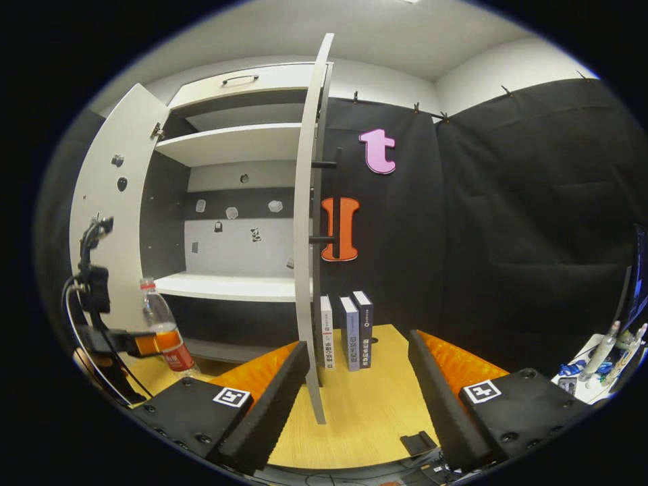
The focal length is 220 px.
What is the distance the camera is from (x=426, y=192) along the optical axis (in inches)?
40.73

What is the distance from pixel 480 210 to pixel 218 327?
1252 millimetres

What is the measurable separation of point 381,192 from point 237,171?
67.5 centimetres

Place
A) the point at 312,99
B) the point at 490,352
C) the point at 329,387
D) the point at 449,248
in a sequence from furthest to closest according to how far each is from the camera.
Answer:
the point at 449,248, the point at 490,352, the point at 329,387, the point at 312,99

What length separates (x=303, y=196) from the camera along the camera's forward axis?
0.723 feet

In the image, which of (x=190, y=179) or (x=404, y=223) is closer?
(x=190, y=179)

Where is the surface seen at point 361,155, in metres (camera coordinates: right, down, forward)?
(0.180, -0.511, 1.016)

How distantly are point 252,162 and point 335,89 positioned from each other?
92.3 centimetres

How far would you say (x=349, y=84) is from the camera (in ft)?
3.620

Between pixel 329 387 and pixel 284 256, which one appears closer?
pixel 329 387

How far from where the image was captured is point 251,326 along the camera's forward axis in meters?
0.701

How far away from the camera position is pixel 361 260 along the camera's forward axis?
100.5cm

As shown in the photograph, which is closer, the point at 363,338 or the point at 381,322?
the point at 363,338

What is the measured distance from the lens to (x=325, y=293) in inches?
39.14

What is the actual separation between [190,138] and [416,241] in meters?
1.077

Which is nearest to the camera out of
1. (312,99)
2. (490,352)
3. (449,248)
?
(312,99)

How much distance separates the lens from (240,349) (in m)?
0.534

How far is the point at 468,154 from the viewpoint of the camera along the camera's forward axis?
86.4cm

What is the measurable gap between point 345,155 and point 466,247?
80.7 cm

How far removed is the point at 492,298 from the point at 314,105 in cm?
102.8

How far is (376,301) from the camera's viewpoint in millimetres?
1015

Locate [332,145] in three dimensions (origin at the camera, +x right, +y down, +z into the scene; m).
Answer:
(0.029, -0.567, 1.008)

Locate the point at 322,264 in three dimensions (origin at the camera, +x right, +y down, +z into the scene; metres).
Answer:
(-0.006, 0.114, 0.989)
